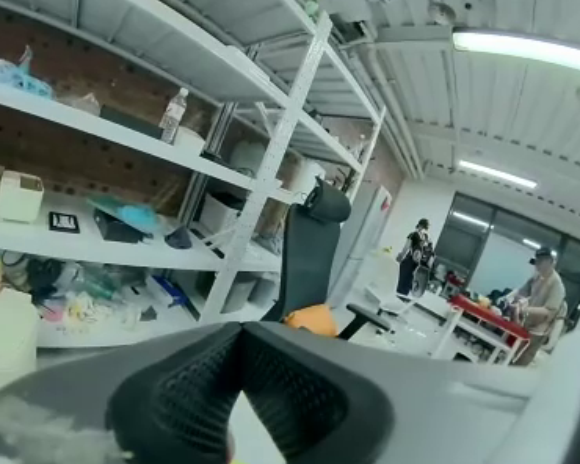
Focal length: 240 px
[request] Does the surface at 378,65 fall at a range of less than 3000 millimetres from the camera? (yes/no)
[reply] yes
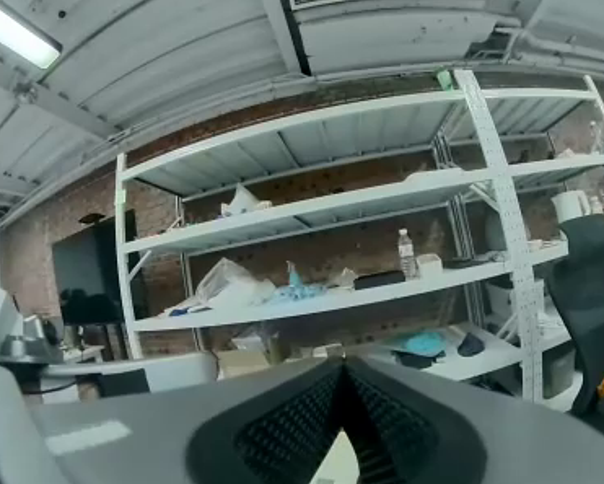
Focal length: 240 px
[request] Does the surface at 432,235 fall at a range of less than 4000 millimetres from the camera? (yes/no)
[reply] yes
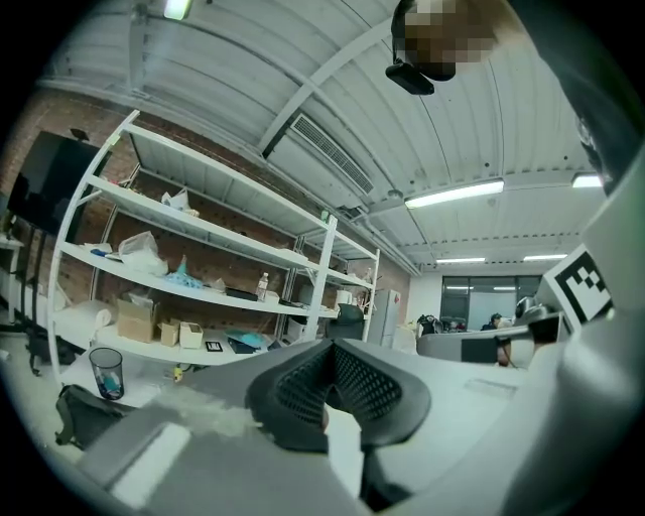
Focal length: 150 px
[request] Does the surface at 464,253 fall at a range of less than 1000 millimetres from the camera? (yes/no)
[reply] no
